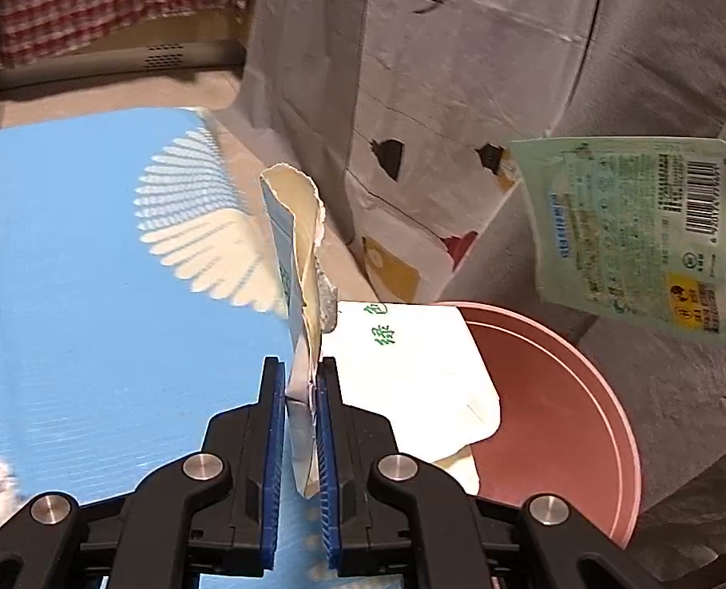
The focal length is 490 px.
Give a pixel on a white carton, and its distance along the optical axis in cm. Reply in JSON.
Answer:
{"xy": [422, 368], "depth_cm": 19.7}

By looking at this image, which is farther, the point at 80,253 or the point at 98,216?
the point at 98,216

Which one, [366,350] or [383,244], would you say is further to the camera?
[383,244]

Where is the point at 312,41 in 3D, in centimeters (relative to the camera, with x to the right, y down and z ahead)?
(-7.8, -43.4, 76.2)

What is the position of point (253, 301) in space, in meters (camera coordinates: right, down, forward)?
(-0.067, 0.005, 0.297)

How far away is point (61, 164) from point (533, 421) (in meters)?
0.472

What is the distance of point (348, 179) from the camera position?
73.0 cm

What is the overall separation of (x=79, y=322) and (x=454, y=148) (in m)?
0.443

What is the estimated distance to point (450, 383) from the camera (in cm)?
19.4

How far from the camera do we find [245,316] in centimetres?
28.9

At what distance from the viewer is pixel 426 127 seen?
1.846 ft

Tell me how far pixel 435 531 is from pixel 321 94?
2.627ft

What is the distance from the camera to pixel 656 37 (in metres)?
0.288

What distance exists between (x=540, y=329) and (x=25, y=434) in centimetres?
37.6

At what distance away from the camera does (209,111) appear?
104.1cm

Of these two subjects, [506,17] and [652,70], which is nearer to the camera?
[652,70]

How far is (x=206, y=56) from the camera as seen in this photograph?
1148mm

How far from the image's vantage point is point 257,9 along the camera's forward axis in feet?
3.036
